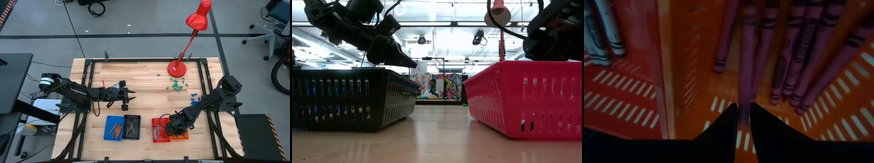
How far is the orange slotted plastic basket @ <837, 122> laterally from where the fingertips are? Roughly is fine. Best guess: 6 cm to the right.
